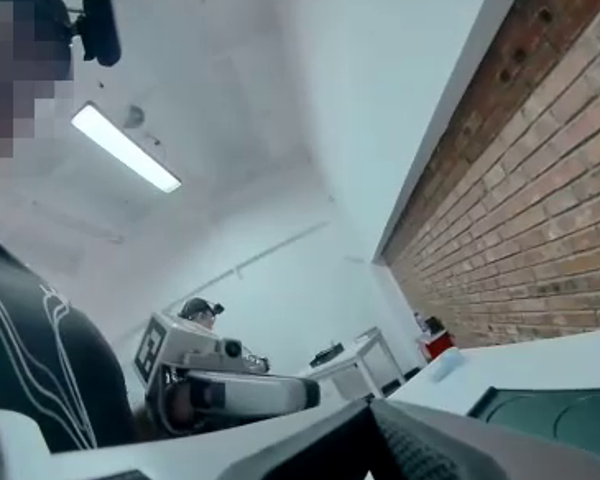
Q1. How much greater is the camera distance to the surface at x=347, y=230 than to the surface at x=267, y=106? A rough figure will do. Answer in a sentence.
A1. The surface at x=347, y=230 is 0.4 meters farther back.

Q2. For this photo, is the surface at x=313, y=68 or the surface at x=273, y=60 closer to the camera? Tell me briefly.
A2. The surface at x=313, y=68, by the look of it.

Q3. depth from camera for the surface at x=255, y=198
A rough figure will do. Tell me briefly.
A3. 3.1 meters.

Q4. Taking 1.4 meters as the threshold, is the surface at x=280, y=293 beyond it from the camera? (yes/no)
A4. yes

Q5. Estimate the distance from the camera to the surface at x=270, y=107. A rough figure will do. Answer in a sentence.
A5. The depth is 2.4 meters.

Q6. Any idea how far the surface at x=273, y=60 is from the surface at x=280, y=293? A rough figure will do. Tell me briefly.
A6. 2.2 meters or so.

Q7. Report the point-to-point distance between the surface at x=267, y=106 and the surface at x=347, y=230. A rough figure will do. Tell me briefly.
A7. Somewhere around 1.5 meters.

Q8. Distance of the surface at x=270, y=107 relative to the surface at x=313, y=68? A rough figure will do. Tell me briefly.
A8. Looks like 1.1 meters.

